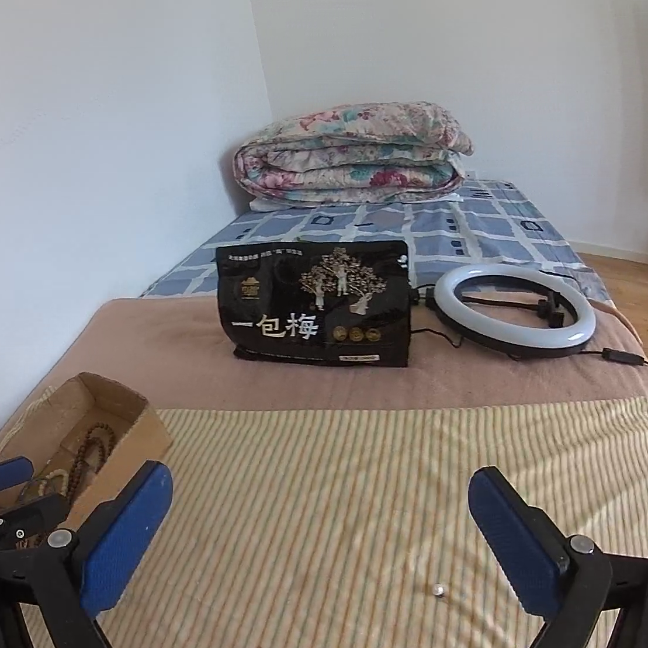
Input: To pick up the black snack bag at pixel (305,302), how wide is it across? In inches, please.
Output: 5.8 inches or so.
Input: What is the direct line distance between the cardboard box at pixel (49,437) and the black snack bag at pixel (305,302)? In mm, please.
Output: Roughly 378 millimetres in a straight line.
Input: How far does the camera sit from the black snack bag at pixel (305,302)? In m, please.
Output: Somewhere near 0.419 metres.
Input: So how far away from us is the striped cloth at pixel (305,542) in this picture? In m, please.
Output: Close to 0.269 metres.
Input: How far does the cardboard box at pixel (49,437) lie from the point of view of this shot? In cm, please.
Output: I'd estimate 36.5 centimetres.
